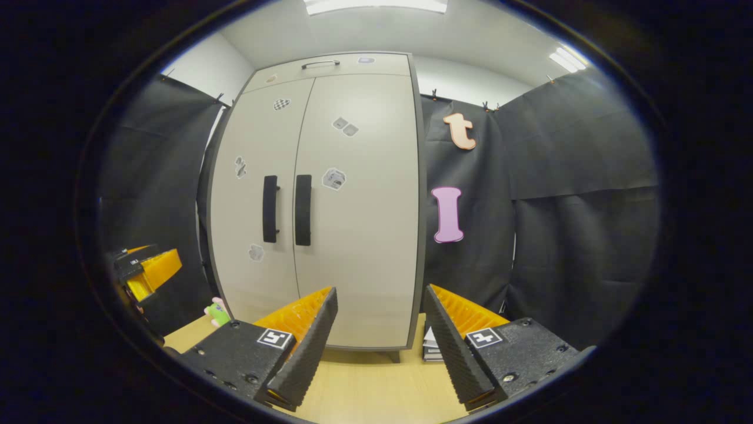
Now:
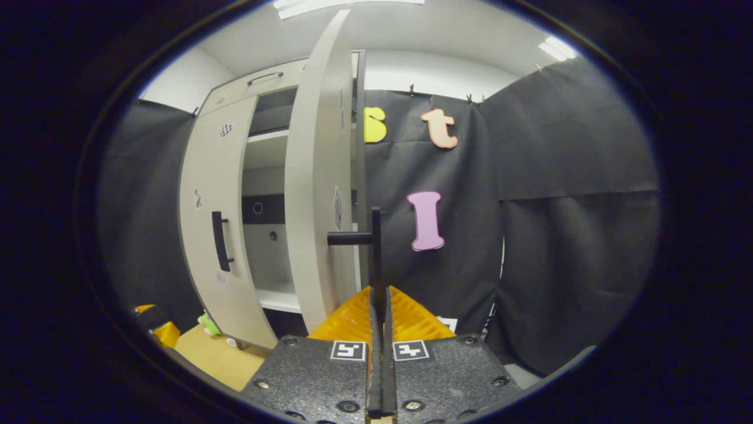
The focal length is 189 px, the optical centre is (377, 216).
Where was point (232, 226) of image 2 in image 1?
[284, 195]
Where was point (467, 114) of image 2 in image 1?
[484, 120]
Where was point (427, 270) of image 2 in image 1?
[448, 263]
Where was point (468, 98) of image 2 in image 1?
[484, 105]
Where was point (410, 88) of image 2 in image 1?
[433, 92]
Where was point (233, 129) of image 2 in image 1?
[290, 104]
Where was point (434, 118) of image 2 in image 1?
[455, 121]
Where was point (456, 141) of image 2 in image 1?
[474, 143]
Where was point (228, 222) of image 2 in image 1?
[280, 191]
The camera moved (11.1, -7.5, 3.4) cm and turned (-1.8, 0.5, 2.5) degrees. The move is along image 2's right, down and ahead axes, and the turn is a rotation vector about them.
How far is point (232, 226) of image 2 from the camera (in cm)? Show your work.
Match in image 1: (284, 195)
Lens distortion: too large to triangulate
Estimated depth ≈ 31.5 cm
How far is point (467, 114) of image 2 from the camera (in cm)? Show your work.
Match in image 1: (484, 120)
Lens distortion: too large to triangulate
Estimated depth ≈ 89.9 cm
